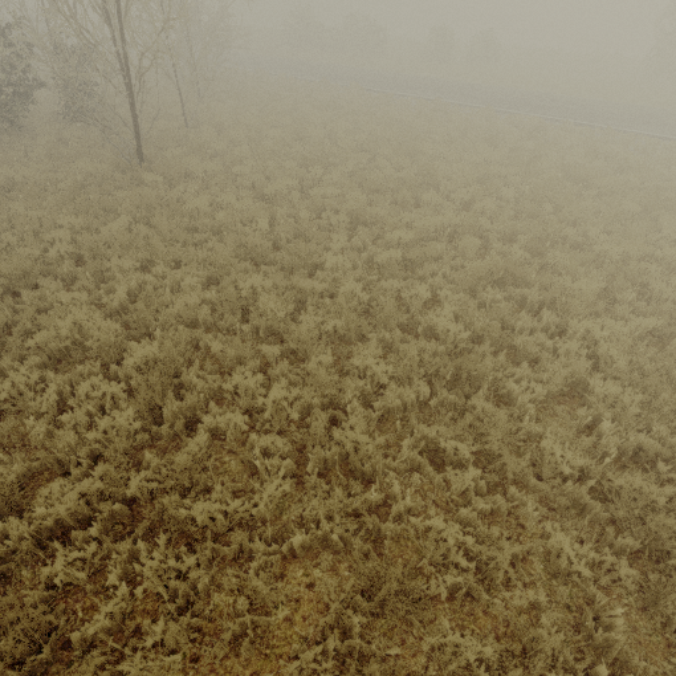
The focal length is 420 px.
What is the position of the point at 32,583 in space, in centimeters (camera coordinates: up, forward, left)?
(-246, 421, 306)

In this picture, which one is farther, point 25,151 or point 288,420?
point 25,151

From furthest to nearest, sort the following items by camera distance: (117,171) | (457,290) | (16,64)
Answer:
(16,64) → (117,171) → (457,290)

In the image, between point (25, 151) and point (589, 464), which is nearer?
point (589, 464)

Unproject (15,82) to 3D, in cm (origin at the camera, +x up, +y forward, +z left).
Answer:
(896, 1490, 1133)

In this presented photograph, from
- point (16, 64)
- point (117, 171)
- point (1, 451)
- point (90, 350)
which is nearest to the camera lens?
point (1, 451)

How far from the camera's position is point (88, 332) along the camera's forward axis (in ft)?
22.2

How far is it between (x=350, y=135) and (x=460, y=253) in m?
8.89

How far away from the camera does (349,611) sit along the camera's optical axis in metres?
3.72

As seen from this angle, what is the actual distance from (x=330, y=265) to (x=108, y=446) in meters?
5.14

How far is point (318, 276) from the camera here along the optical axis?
27.8 feet

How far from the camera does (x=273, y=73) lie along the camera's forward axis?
29.6 meters

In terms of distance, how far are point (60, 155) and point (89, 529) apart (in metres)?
14.0

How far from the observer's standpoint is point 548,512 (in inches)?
196

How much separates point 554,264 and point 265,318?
661cm

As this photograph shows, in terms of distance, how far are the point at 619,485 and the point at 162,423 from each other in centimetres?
591

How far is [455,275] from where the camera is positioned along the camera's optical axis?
857 cm

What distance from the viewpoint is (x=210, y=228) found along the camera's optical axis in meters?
10.2

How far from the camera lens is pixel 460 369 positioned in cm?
618

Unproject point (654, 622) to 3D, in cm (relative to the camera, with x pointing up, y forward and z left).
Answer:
(-277, 413, -308)

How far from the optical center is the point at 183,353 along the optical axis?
6.49 m

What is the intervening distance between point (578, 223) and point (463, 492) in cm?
961

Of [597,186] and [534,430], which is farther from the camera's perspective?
[597,186]
